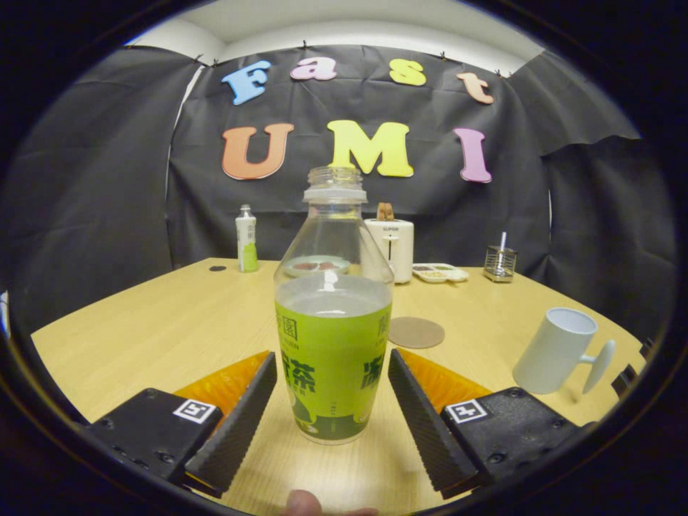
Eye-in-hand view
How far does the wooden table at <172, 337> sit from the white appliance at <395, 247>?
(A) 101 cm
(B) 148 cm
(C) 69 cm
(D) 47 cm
(D)

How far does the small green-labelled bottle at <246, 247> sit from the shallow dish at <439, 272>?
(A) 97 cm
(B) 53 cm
(B)

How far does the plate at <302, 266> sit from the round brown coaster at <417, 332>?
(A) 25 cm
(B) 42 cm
(A)

